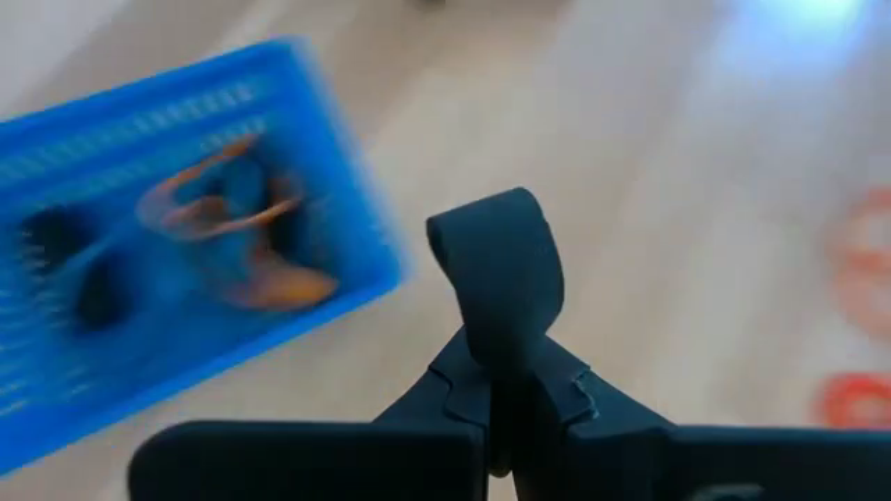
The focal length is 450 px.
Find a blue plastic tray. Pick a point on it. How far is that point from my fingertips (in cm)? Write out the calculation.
Where the fingertips would meet: at (491, 333), depth: about 11.0 cm
Blue plastic tray: at (93, 148), depth: about 18.1 cm
Ahead = object depth - fingertip depth = 18.1 - 11.0 = 7.1 cm
Right of the fingertips: about -15.5 cm
Down from the fingertips: about -6.2 cm
Distance = sqrt(ahead^2 + right^2 + down^2) = sqrt(7.1^2 + (-15.5)^2 + (-6.2)^2) = 18.1 cm
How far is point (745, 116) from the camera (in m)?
0.293
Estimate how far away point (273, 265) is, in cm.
19.6
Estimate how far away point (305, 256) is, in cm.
20.9
